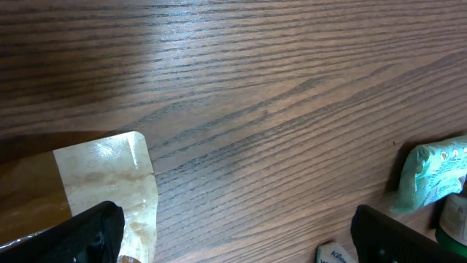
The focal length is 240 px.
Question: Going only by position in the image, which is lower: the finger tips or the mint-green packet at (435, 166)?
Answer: the finger tips

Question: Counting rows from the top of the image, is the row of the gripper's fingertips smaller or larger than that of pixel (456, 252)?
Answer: smaller

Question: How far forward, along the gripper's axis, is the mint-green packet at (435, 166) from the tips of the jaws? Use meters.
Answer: 0.119m

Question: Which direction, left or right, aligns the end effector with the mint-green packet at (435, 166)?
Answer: right

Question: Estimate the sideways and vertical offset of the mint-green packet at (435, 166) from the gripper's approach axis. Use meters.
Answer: right: 0.195m, then down: 0.058m

